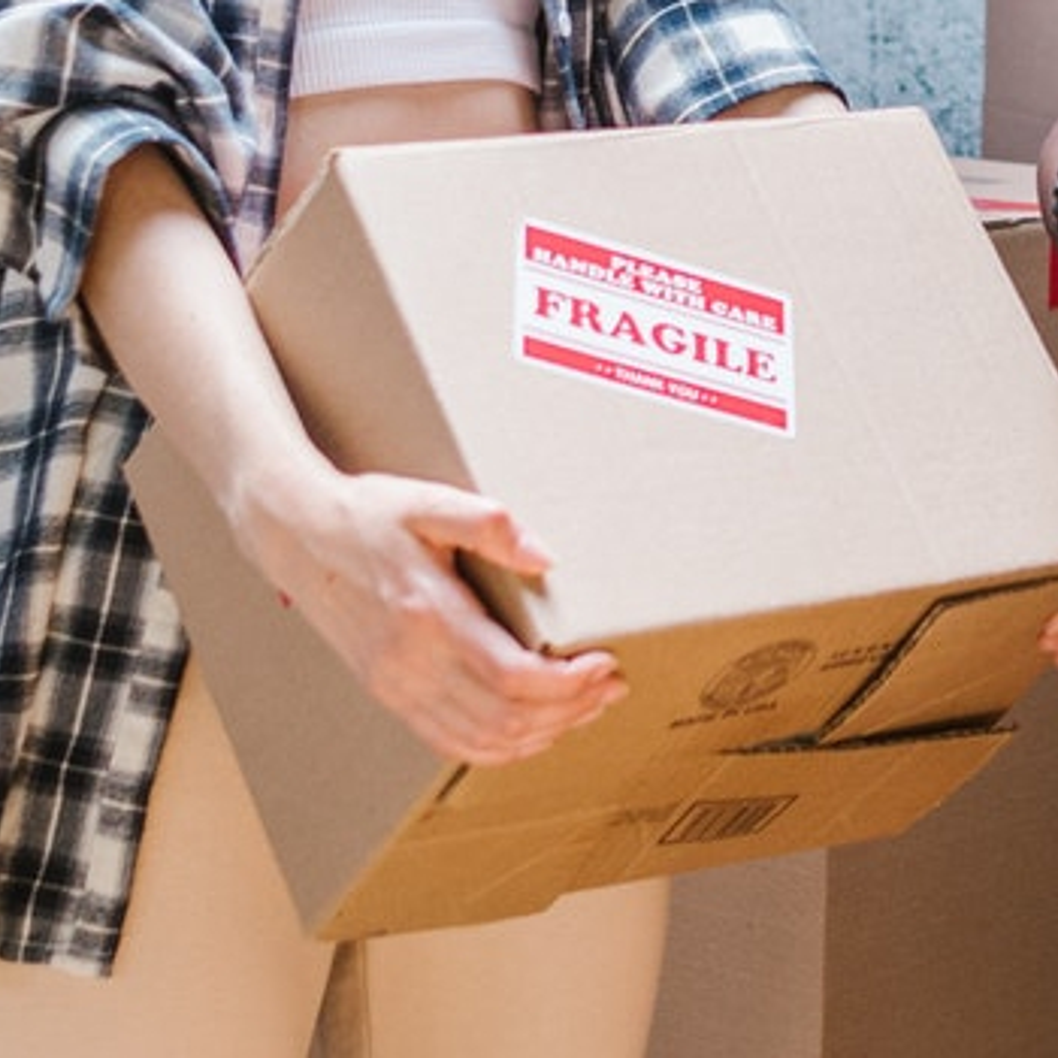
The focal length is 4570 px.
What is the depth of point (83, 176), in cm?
185.3
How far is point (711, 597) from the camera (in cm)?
171.7
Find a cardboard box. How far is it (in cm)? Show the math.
Location: (660, 503)
Edges: (234, 720), (1023, 312)
Size in the image = sqrt((1023 - 234)**2 + (720 - 312)**2) = 888 px
Physical size ~ 35.1 cm
Distance = focal length * physical size / size in the image = 4570 * 35.1 / 888 = 180.6 cm
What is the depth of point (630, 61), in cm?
209.2
